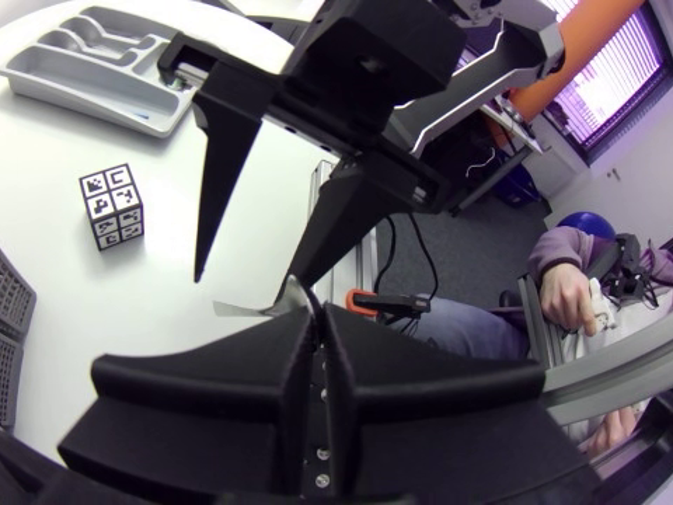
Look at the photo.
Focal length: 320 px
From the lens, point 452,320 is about 63.3 centimeters away.
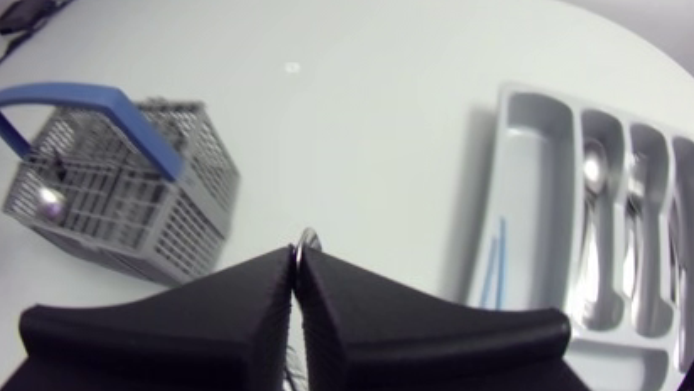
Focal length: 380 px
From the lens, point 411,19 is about 52.1 centimeters away.
